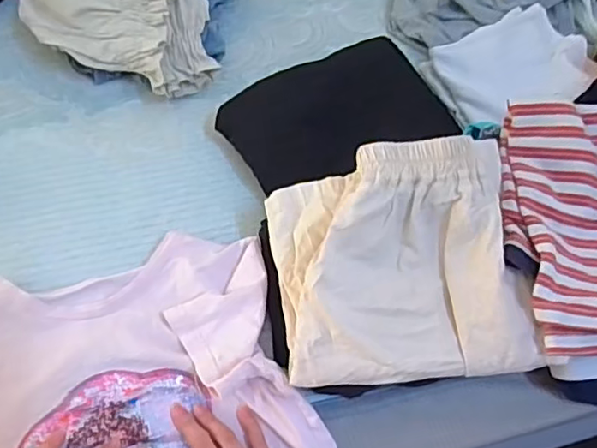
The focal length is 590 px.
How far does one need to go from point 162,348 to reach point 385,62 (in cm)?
37.8

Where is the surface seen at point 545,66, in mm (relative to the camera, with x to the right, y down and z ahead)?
(282, -179, 701)

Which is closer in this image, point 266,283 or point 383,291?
point 383,291

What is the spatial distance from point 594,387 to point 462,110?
32.6 centimetres

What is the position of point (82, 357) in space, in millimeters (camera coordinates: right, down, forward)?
(-190, 118, 506)

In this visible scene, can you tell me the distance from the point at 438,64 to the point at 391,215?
30.8 cm

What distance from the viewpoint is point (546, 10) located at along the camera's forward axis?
74.8 centimetres

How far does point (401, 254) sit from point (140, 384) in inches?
9.83

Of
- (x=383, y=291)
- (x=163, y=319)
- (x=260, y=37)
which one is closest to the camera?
(x=383, y=291)

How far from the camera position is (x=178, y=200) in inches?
24.19

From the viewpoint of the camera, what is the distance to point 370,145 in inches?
18.91

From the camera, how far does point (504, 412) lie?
528 millimetres

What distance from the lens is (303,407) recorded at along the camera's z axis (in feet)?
1.564

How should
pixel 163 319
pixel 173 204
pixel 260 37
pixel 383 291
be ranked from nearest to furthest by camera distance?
pixel 383 291 < pixel 163 319 < pixel 173 204 < pixel 260 37

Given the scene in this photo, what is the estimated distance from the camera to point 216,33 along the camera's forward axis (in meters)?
0.714

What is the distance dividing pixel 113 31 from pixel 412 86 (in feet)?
1.096

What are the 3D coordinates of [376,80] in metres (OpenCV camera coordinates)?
(0.080, -0.148, 0.628)

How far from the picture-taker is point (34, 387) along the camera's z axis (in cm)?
49.2

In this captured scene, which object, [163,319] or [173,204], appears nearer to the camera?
[163,319]

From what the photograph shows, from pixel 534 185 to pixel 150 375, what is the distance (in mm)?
367

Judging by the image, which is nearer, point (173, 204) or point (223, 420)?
point (223, 420)

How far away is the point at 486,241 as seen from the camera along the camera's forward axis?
467 millimetres

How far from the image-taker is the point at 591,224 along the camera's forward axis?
1.701 ft
